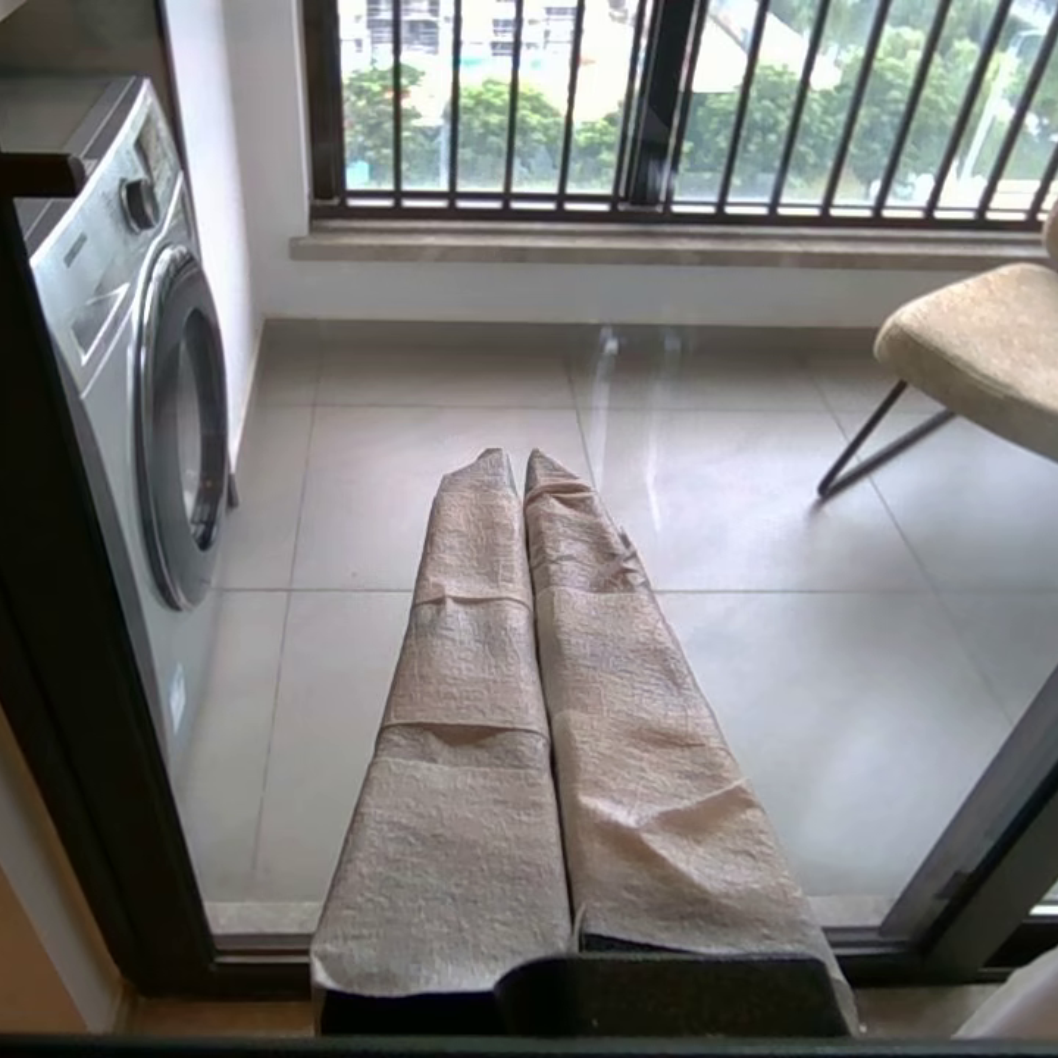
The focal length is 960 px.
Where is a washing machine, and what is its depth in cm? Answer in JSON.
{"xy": [112, 244], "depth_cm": 102.7}
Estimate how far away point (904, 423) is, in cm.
202.8
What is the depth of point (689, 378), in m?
2.192
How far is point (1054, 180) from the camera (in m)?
2.116
